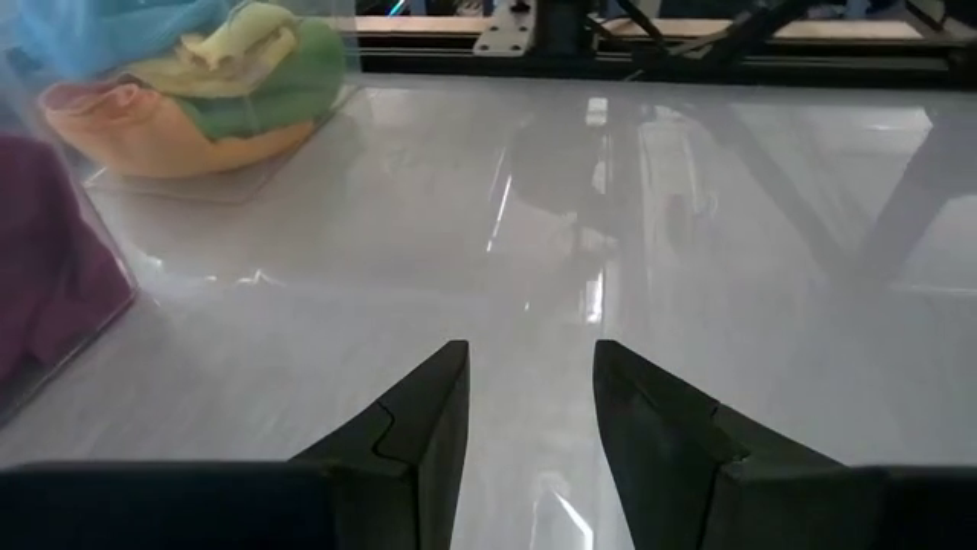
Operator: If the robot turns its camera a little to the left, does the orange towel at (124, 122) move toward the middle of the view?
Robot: yes
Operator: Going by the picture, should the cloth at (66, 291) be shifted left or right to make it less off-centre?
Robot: right
